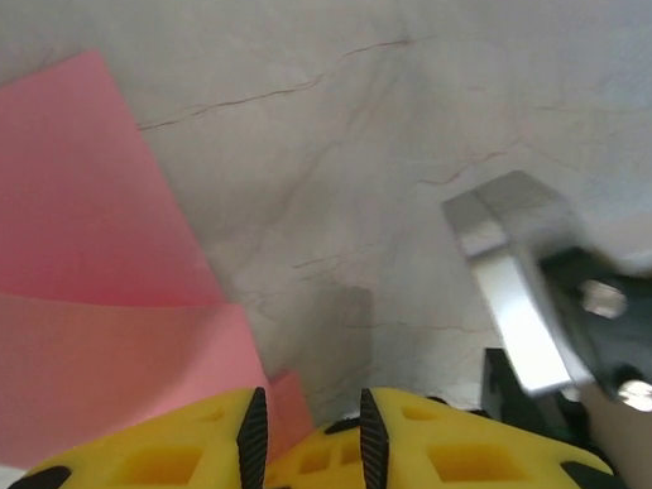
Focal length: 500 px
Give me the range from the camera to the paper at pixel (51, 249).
The z-distance from the camera to the paper at pixel (51, 249) is 3.8 in.
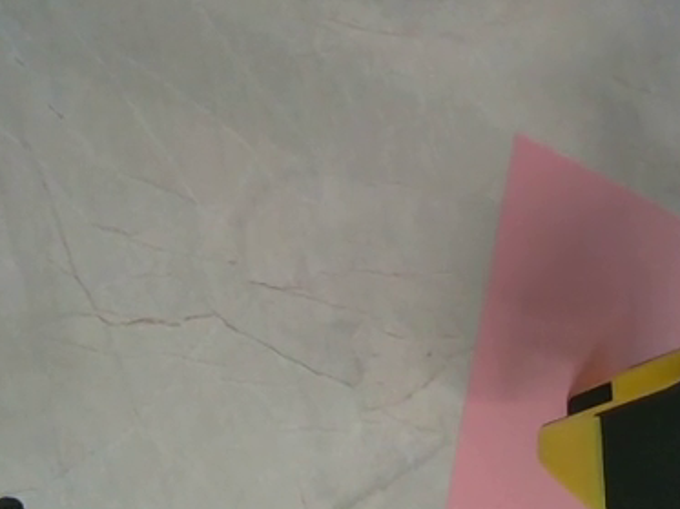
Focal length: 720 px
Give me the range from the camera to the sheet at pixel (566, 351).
The z-distance from the camera to the sheet at pixel (566, 351) is 12.8 in.
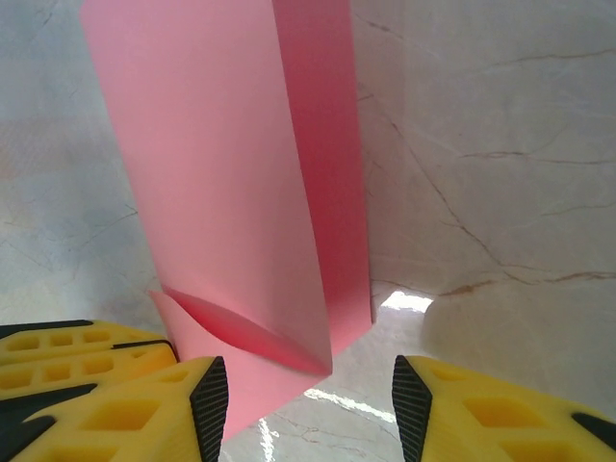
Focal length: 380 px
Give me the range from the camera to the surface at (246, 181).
The z-distance from the camera to the surface at (246, 181) is 4.0 in.
